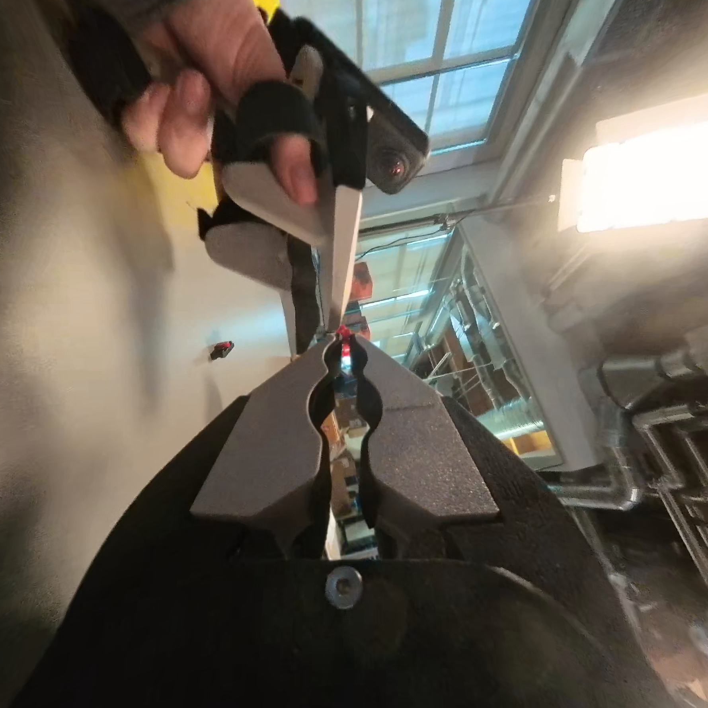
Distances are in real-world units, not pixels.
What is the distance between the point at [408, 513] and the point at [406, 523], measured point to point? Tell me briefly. I get 0.3 centimeters.
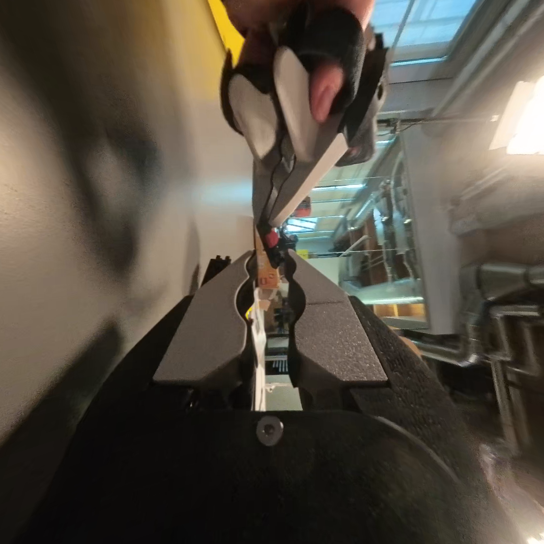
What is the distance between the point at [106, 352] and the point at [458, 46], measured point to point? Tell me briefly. I get 426.1 centimeters.
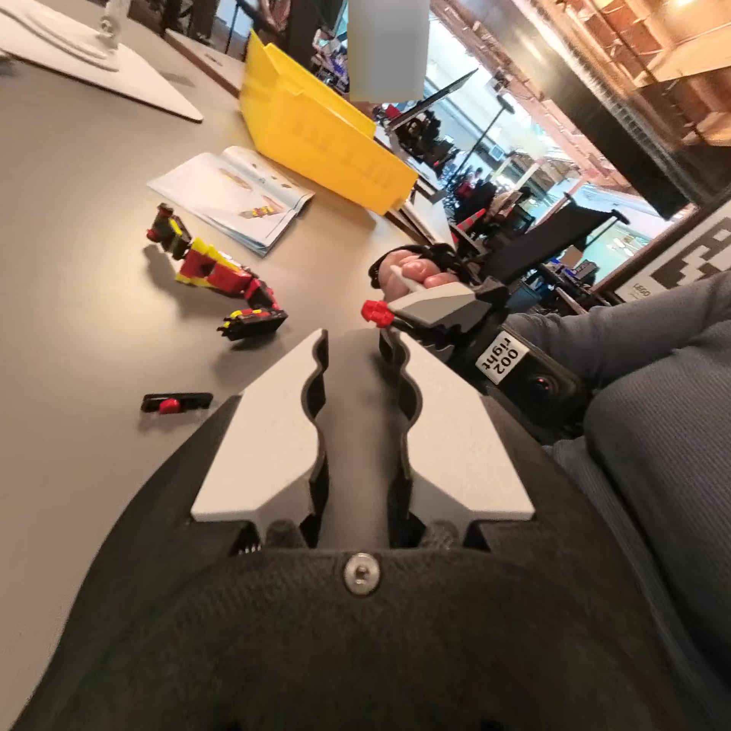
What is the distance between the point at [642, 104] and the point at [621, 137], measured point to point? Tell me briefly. I get 42.7 centimeters.
